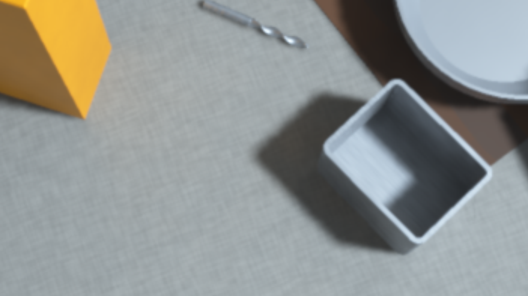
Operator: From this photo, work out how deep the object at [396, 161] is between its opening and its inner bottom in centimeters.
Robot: 4.3
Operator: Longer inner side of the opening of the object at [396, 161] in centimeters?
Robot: 7.0
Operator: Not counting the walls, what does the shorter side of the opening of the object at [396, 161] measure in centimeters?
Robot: 5.4
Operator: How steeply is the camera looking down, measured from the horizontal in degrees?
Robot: 76
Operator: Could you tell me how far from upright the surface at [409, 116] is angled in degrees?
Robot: 0
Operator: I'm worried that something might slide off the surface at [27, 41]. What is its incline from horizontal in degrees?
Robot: 90
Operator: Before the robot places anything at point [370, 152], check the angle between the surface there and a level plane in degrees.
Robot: 0
